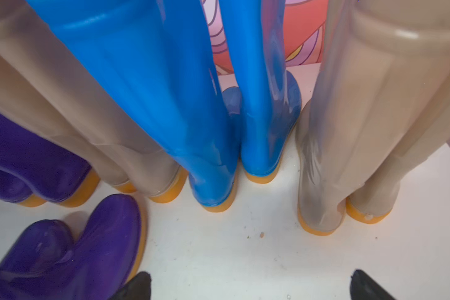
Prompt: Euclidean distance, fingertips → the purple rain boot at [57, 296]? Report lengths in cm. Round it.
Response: 26

